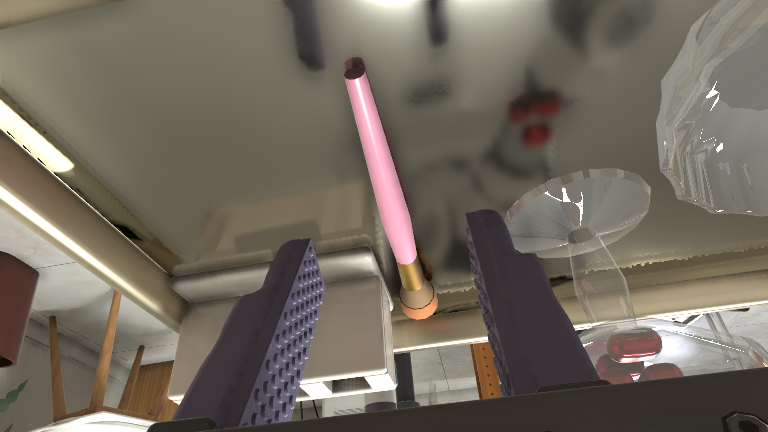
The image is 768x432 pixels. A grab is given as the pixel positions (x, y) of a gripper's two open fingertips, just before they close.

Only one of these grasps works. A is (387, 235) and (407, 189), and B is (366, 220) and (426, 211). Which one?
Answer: B

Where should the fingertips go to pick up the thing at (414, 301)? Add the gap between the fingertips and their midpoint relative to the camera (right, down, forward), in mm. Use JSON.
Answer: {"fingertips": [[359, 220], [434, 206]], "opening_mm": 36, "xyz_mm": [6, -1, 220]}

